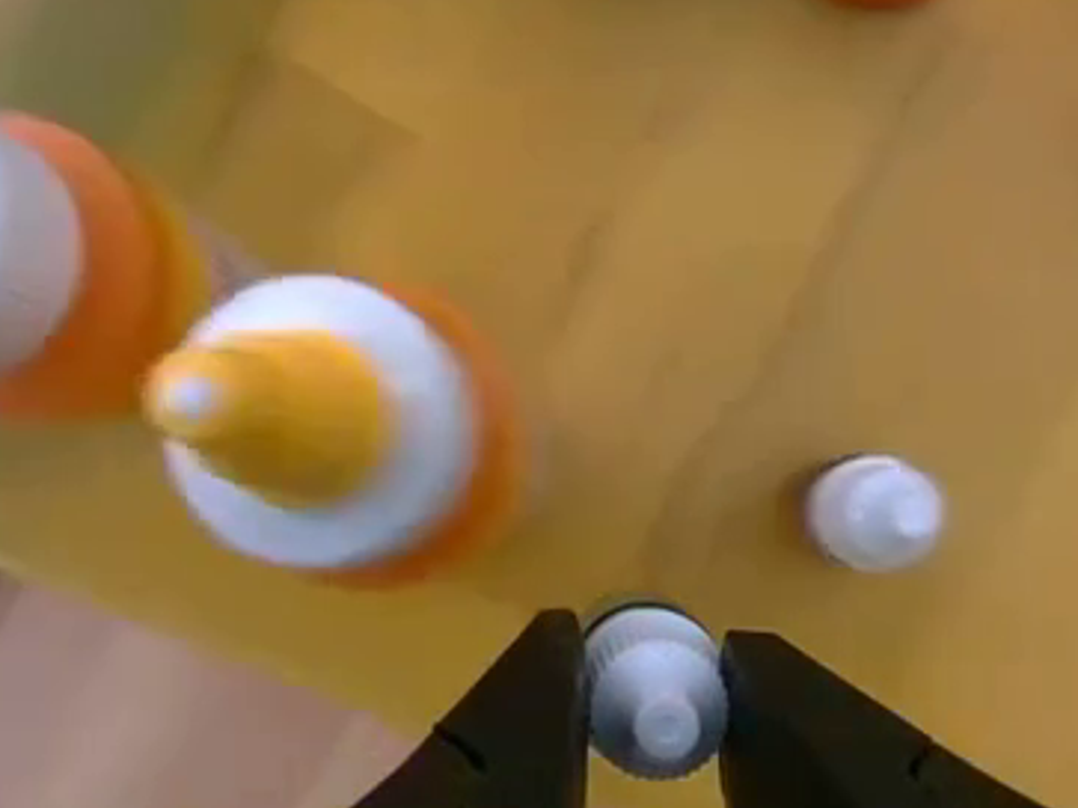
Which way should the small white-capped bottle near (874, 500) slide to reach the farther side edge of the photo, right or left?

left

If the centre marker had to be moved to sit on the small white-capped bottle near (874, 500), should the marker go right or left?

right

